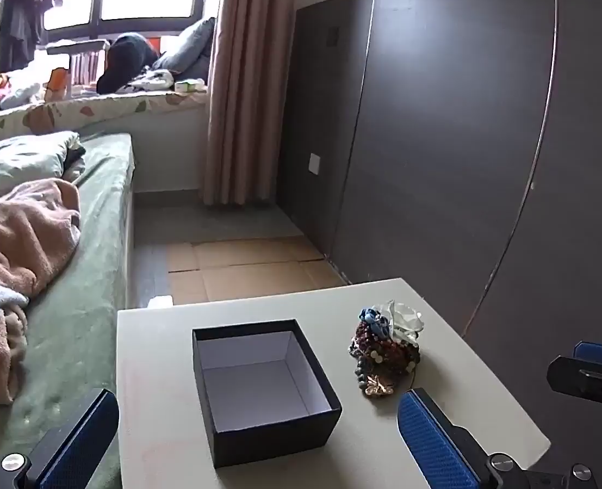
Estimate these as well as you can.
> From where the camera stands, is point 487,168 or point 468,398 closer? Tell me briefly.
It looks like point 468,398 is nearer.
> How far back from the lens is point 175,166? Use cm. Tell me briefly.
172.0 cm.
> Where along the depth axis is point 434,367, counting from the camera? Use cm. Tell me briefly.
Estimated at 37.5 cm.
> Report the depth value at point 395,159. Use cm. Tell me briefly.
Around 105.6 cm.
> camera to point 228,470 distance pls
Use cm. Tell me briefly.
It's roughly 22.4 cm from the lens.
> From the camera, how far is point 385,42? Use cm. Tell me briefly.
It's 100.9 cm away.
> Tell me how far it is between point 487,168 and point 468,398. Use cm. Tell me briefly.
Somewhere around 60.9 cm.
